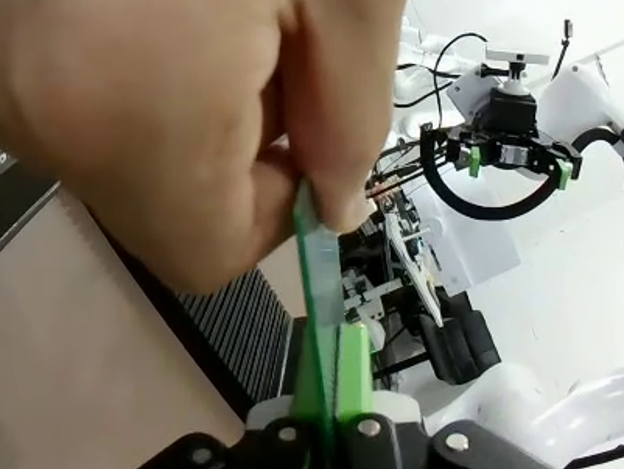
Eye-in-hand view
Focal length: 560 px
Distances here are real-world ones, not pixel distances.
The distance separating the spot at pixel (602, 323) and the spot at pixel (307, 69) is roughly 3.835 m.
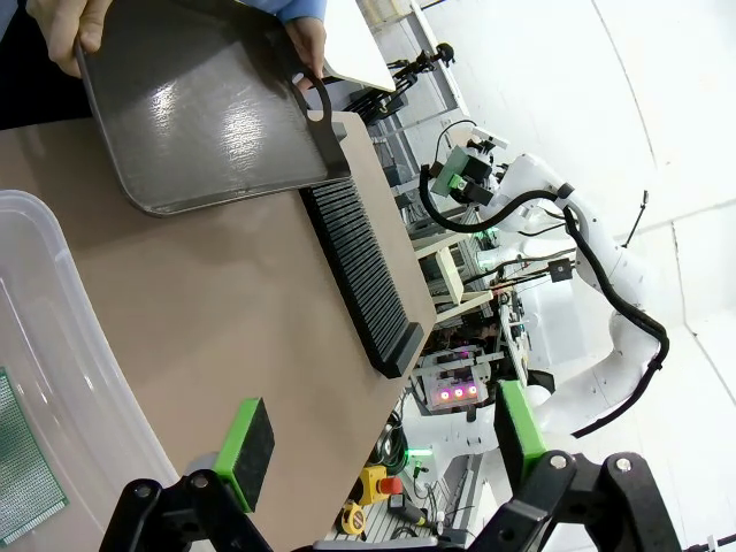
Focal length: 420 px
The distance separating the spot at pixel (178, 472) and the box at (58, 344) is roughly 0.178 m.
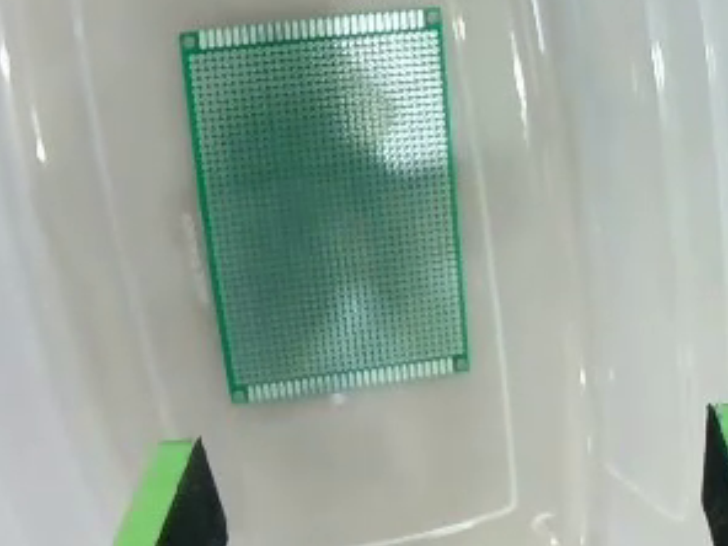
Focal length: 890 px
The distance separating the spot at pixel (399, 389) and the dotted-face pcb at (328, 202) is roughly 0.070 m.
